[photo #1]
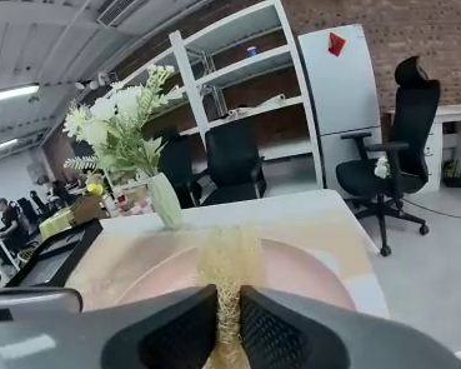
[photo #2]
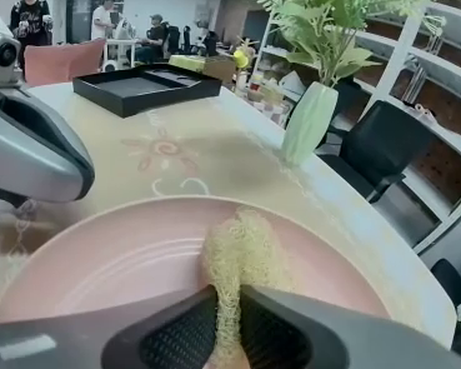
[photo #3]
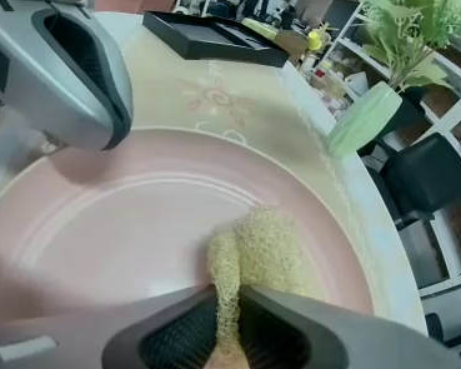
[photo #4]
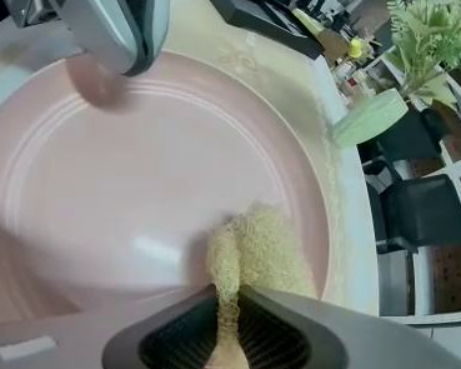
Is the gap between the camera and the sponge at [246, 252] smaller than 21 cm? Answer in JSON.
{"result": true}
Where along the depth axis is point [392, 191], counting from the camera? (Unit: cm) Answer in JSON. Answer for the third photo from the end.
{"result_cm": 151.8}
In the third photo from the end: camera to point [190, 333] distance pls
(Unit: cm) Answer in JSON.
{"result_cm": 6.9}
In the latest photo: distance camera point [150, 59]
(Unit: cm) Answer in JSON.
{"result_cm": 10.1}
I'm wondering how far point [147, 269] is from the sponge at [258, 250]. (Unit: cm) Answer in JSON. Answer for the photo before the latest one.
{"result_cm": 6.9}
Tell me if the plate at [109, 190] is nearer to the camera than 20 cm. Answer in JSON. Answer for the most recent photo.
{"result": true}
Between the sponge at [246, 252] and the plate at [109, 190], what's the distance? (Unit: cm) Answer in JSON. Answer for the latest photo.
{"result_cm": 9.7}
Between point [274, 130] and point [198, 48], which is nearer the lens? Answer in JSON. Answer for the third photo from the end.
{"result": "point [274, 130]"}
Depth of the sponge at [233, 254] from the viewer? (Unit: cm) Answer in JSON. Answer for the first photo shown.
{"result_cm": 10.9}
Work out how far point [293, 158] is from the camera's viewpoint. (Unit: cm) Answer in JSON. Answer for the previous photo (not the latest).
{"result_cm": 22.6}
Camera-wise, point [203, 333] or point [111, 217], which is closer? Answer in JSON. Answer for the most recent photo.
{"result": "point [203, 333]"}
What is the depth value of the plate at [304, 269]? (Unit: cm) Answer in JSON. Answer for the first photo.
{"result_cm": 18.5}
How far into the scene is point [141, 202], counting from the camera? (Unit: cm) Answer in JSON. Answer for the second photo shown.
{"result_cm": 12.5}
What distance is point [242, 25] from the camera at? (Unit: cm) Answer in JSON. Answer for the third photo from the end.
{"result_cm": 325.4}
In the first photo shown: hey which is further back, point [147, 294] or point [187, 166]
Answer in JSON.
{"result": "point [187, 166]"}
